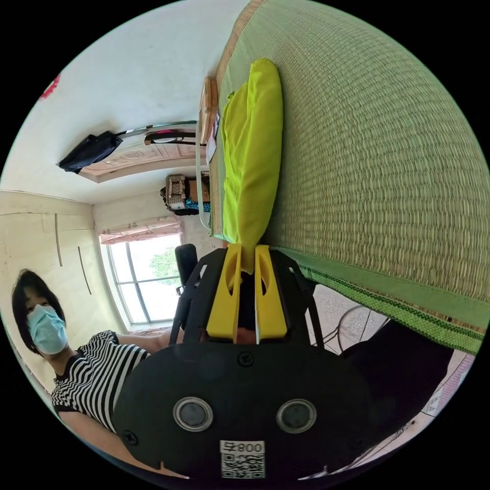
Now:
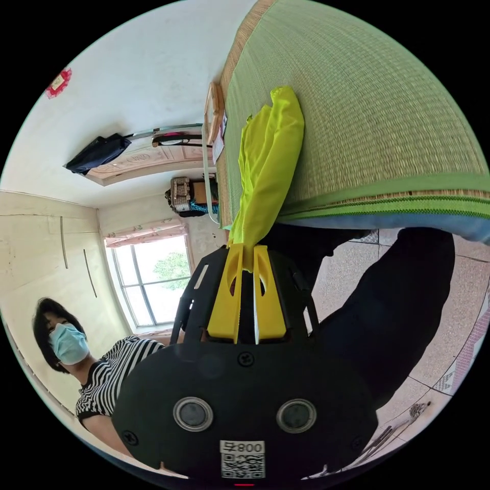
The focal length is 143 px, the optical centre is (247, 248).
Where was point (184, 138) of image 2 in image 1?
[178, 136]
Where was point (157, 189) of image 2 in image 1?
[152, 186]
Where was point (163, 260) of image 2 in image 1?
[159, 255]
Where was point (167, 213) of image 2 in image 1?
[162, 210]
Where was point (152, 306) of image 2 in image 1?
[147, 304]
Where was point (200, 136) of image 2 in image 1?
[194, 134]
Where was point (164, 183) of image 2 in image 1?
[159, 180]
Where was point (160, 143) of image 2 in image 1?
[153, 141]
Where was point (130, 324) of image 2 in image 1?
[124, 321]
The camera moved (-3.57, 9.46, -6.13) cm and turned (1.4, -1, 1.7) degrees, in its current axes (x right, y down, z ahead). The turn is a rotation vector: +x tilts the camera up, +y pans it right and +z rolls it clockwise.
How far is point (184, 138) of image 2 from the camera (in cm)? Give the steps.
Match in image 1: (178, 136)
Lens distortion: too large to triangulate
Estimated depth ≈ 115.7 cm
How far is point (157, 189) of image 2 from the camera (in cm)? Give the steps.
Match in image 1: (152, 186)
Lens distortion: too large to triangulate
Estimated depth ≈ 266.2 cm
